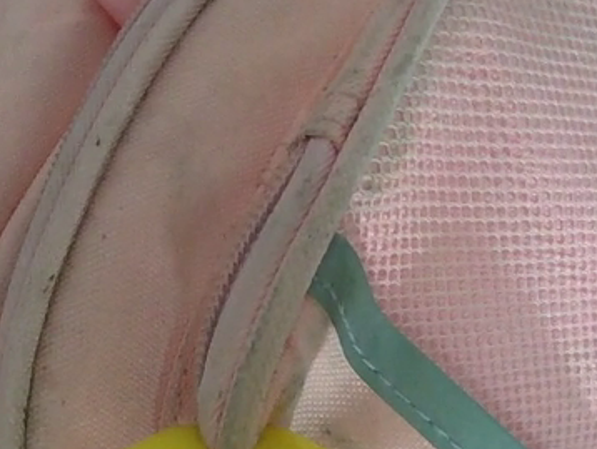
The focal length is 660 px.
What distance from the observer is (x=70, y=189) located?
0.107 m

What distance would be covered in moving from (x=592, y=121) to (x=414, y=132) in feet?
0.122

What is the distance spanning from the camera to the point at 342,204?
9.1 centimetres

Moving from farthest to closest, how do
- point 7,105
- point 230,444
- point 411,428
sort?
1. point 7,105
2. point 411,428
3. point 230,444

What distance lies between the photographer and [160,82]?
4.34 inches

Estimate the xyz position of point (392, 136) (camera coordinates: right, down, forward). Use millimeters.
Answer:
(13, -13, 97)

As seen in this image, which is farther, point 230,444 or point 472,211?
point 472,211

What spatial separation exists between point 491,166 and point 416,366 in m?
0.033

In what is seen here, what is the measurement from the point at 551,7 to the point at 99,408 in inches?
3.85

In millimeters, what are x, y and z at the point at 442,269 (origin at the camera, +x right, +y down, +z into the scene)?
(22, 7, 104)

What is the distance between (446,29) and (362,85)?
0.016 meters

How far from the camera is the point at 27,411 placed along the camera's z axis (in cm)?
10.4

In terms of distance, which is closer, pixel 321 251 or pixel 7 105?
pixel 321 251

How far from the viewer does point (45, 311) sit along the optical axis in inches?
4.14

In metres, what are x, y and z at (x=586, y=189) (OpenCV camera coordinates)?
(0.048, -0.006, 0.117)

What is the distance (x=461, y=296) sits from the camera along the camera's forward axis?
0.346 ft

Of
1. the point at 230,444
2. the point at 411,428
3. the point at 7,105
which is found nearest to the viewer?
the point at 230,444

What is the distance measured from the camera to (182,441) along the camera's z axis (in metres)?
0.083

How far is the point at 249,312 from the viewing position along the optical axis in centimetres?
8.7

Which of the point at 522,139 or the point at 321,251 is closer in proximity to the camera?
the point at 321,251

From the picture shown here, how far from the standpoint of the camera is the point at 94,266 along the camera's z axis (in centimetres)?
10.6
